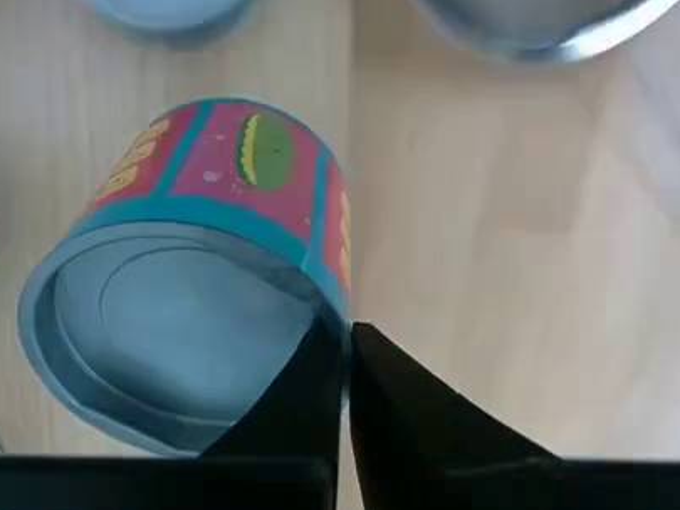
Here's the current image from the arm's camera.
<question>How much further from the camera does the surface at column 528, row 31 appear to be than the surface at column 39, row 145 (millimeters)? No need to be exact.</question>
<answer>45mm</answer>
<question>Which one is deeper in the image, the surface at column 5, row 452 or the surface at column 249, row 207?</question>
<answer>the surface at column 5, row 452</answer>
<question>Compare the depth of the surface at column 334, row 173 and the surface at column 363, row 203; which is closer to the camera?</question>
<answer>the surface at column 334, row 173</answer>
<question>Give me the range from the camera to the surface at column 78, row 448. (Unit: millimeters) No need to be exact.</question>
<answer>181mm</answer>
